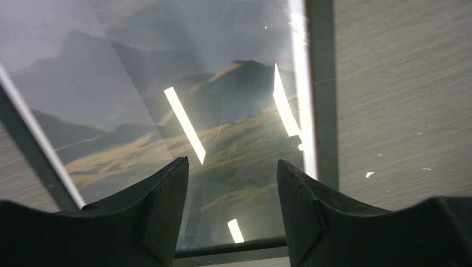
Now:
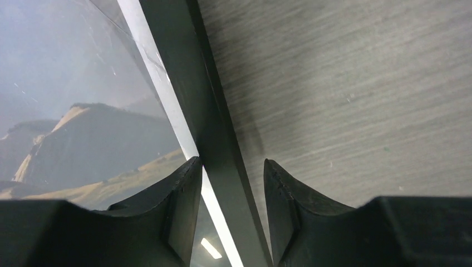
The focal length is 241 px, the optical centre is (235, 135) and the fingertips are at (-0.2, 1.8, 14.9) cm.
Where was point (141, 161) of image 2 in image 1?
[266, 104]
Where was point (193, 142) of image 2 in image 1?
[307, 91]
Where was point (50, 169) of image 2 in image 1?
[193, 114]
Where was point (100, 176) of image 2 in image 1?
[229, 119]
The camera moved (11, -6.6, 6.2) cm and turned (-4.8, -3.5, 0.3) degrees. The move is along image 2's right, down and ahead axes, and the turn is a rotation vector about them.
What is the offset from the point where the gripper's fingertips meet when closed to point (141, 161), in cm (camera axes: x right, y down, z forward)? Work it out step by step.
Same point in image 1: (266, 104)
Lens distortion: small
Corrected for the turn = (266, 104) rotated by (4.8, 3.5, -0.3) degrees = (281, 83)
Disparity in x = 281 - 141 = 140 px
Pixels from centre = 281 - 235 = 46 px
Depth = (focal length * move right - pixels from centre * move ahead) / disparity = (241 * 11 - 46 * 6.2) / 140 = (2651 - 285.2) / 140 = 2365.8 / 140 = 16.9 cm
Right of the camera = (x - centre x) * depth / focal length = (141 - 235) * 16.9 / 241 = -6.6 cm
Down from the camera = (y - centre y) * depth / focal length = (161 - 135) * 16.9 / 241 = 1.8 cm
Offset = (right, down, depth) - fingertips = (-6.6, 1.8, 16.9) - (-0.2, 1.8, 14.9) = (-6.4, 0.0, 2.0) cm
Would the fingertips close on that exact spot? no
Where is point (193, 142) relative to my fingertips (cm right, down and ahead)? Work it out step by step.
Same point in image 1: (307, 91)
Lens distortion: small
Corrected for the turn = (307, 91) rotated by (4.8, 3.5, -0.3) degrees = (325, 68)
Disparity in x = 325 - 193 = 132 px
Pixels from centre = 325 - 235 = 90 px
Depth = (focal length * move right - pixels from centre * move ahead) / disparity = (241 * 11 - 90 * 6.2) / 132 = (2651 - 558) / 132 = 2093 / 132 = 15.9 cm
Right of the camera = (x - centre x) * depth / focal length = (193 - 235) * 15.9 / 241 = -2.8 cm
Down from the camera = (y - centre y) * depth / focal length = (142 - 135) * 15.9 / 241 = 0.5 cm
Offset = (right, down, depth) - fingertips = (-2.8, 0.5, 15.9) - (-0.2, 1.8, 14.9) = (-2.6, -1.3, 1.0) cm
Would the fingertips close on that exact spot? no
